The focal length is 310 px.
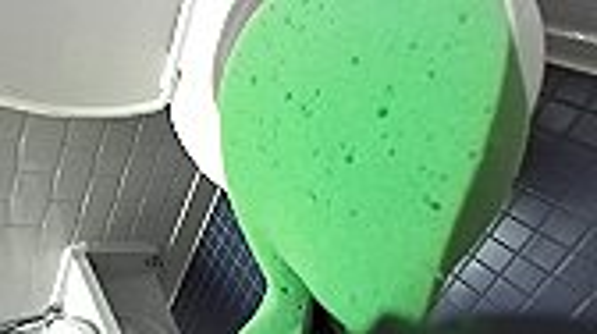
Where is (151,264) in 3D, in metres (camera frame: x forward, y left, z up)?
(1.078, 0.484, -0.331)

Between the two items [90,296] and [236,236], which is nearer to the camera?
[90,296]

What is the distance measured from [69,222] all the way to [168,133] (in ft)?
1.189

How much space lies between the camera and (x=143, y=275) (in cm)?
108.8

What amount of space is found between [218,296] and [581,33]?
1.177 metres

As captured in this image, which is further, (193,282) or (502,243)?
(193,282)

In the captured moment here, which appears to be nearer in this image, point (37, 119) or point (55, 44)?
point (55, 44)

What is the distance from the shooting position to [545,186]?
1.732ft

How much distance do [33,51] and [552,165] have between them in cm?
81.6

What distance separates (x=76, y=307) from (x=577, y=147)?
115.4 cm

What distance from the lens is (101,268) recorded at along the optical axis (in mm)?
951

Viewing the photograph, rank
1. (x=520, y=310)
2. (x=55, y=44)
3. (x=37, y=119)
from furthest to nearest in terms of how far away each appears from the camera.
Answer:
(x=37, y=119) > (x=520, y=310) > (x=55, y=44)

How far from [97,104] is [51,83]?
62mm

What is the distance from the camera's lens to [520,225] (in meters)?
0.551

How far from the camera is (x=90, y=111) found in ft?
1.551

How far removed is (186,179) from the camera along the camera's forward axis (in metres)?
1.066

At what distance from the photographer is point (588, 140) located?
0.494m

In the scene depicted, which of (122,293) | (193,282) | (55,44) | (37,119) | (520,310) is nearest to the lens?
(55,44)

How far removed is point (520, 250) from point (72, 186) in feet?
3.357

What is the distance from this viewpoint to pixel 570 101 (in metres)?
0.510

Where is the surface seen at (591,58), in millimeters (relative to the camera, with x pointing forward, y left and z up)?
(485, -476, 175)

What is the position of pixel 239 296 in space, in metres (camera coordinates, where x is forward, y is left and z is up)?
(1.054, 0.171, -0.432)

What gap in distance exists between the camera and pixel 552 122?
0.524 metres
